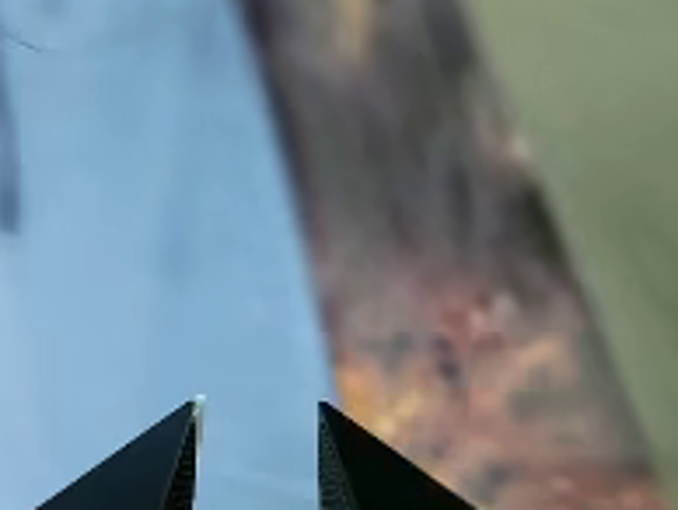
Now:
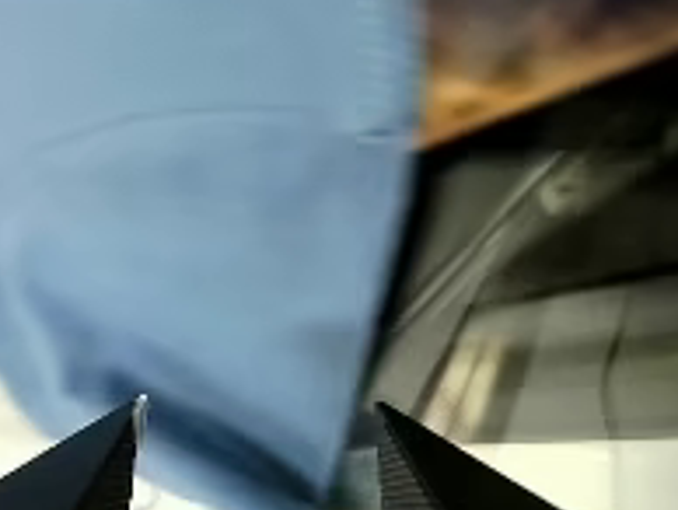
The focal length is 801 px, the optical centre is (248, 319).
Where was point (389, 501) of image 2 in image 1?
on the gripper
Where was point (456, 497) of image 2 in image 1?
on the gripper
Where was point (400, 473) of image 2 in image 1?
on the gripper
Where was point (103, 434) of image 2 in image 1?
on the gripper
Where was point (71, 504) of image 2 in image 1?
on the gripper
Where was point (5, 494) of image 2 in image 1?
on the gripper
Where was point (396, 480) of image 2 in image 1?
on the gripper
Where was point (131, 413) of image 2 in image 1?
on the gripper
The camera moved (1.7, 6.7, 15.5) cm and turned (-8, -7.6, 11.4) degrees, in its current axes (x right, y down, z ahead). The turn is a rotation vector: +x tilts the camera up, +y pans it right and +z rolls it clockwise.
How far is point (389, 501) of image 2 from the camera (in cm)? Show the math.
In image 1: it moves with the camera, so can't triangulate
Estimated depth ≈ 18.4 cm
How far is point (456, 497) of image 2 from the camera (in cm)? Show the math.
In image 1: it moves with the camera, so can't triangulate
Estimated depth ≈ 14.6 cm
